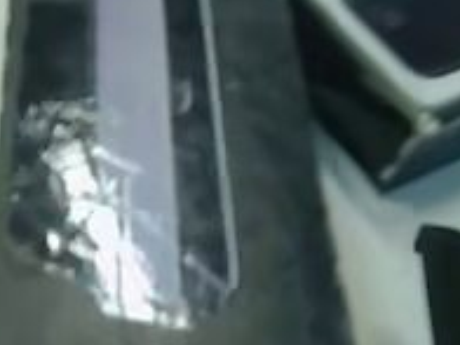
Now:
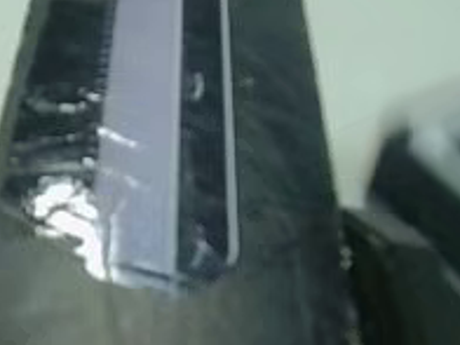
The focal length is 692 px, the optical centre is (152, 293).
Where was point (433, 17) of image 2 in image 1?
out of view
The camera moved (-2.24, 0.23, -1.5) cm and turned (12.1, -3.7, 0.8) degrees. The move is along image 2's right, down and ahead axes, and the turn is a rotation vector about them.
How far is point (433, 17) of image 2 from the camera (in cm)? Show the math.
Match in image 1: out of view, so can't triangulate
Depth by eye ≈ 27.6 cm
